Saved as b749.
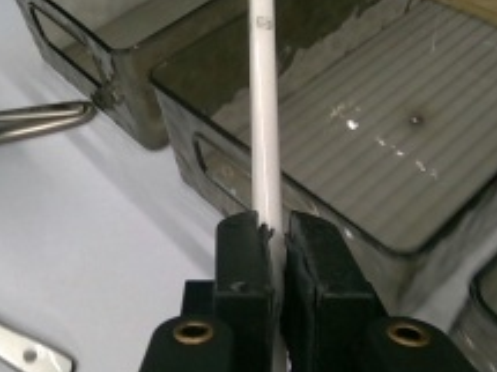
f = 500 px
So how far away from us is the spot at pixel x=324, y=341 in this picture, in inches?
2.8 inches
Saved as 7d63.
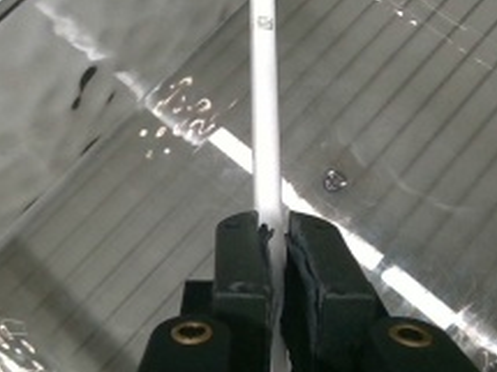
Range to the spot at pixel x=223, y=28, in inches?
7.9 inches
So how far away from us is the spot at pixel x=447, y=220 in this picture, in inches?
6.8 inches
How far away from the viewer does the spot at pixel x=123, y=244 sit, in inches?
6.9 inches
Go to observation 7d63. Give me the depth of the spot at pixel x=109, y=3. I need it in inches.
5.8 inches
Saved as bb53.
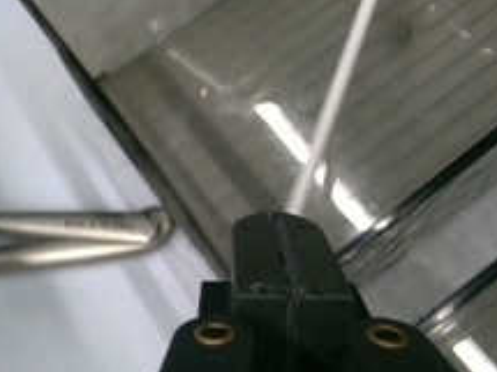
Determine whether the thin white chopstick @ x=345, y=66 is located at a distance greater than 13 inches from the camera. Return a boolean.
false
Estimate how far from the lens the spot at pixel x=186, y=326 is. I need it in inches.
2.9 inches
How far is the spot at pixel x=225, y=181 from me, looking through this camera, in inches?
8.3 inches
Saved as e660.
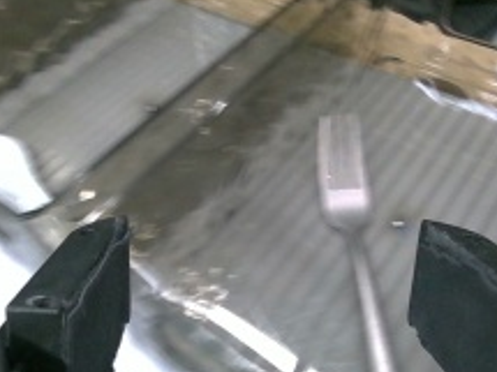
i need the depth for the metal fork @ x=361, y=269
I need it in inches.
9.6 inches
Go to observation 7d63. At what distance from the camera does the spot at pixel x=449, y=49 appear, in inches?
7.6 inches
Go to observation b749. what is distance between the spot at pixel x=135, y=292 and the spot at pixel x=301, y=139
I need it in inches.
5.3 inches
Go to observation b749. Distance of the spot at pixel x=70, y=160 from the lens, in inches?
12.6 inches
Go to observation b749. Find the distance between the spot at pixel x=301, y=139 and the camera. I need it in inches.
12.3 inches
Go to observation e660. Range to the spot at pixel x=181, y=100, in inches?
8.7 inches
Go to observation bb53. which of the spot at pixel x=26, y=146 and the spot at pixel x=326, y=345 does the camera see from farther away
the spot at pixel x=26, y=146
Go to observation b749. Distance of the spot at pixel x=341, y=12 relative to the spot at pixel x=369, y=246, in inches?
8.0 inches
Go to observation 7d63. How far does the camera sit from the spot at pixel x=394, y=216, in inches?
6.8 inches
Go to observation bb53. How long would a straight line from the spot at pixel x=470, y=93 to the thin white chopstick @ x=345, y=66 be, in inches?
2.1 inches
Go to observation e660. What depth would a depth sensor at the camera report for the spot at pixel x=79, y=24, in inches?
14.2 inches
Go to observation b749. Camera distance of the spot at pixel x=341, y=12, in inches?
13.0 inches
